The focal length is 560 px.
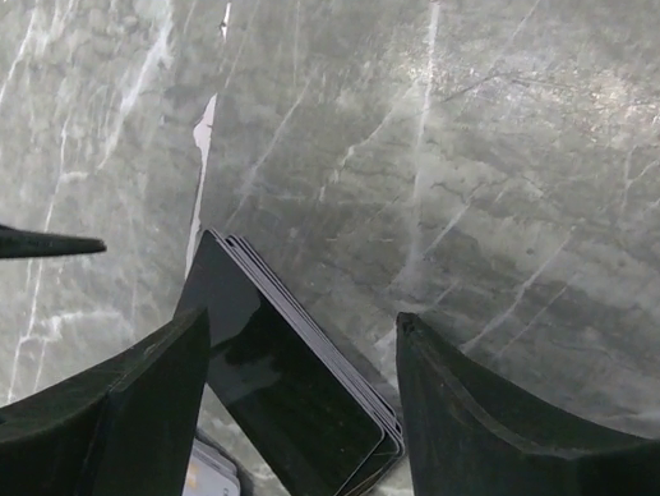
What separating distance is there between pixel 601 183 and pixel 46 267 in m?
0.297

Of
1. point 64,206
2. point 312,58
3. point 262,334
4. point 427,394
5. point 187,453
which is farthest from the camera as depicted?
point 64,206

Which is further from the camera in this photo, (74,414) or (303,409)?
(303,409)

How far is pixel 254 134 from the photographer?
0.180 m

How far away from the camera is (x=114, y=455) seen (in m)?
0.083

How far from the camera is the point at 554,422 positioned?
7.7 cm

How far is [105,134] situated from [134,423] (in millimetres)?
183

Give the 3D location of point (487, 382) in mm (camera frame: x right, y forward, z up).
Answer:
(27, 95, -23)

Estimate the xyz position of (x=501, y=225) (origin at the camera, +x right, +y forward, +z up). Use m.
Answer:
(0.040, 0.131, 0.005)

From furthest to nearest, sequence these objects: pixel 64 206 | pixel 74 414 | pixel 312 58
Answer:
pixel 64 206 > pixel 312 58 > pixel 74 414

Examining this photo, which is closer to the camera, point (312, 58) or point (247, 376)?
point (312, 58)

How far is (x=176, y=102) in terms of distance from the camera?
0.668 ft

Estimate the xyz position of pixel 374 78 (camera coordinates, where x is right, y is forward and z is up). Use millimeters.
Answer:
(12, 146, 44)

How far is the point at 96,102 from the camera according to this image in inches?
9.53

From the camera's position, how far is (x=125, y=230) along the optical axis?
24.6cm

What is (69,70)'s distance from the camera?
253 millimetres

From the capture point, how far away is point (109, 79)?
0.232 m

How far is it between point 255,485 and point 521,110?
170 mm

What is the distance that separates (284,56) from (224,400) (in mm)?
121

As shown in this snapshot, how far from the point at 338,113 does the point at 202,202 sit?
0.073m

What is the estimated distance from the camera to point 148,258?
238 mm

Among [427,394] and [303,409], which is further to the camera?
[303,409]

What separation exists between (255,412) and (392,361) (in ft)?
0.195
